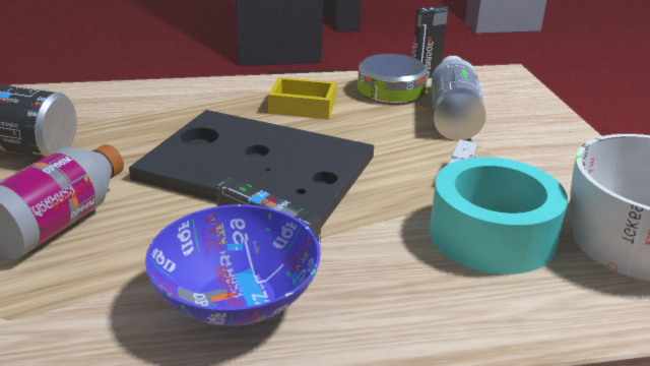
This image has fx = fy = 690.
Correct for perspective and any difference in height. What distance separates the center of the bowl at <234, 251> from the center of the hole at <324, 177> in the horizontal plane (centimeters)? 17.2 cm
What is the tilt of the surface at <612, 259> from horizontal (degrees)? 74°
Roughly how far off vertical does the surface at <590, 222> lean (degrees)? 9°
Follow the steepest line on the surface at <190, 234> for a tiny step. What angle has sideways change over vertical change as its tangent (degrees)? 29°
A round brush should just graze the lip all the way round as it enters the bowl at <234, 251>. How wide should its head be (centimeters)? 11.9 cm
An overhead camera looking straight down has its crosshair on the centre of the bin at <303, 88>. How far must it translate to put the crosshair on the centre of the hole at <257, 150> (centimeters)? 14.5 cm
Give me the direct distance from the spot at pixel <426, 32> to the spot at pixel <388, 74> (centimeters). 9.3 cm
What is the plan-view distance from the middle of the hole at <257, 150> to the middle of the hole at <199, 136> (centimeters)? 6.8 cm
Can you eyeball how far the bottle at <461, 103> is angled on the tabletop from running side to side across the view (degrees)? 84°
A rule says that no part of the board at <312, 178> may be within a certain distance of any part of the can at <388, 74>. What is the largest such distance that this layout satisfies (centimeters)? 12.9 cm
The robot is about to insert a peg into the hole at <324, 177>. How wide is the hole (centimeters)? 2.4 cm
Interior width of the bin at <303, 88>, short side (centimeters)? 4.3 cm
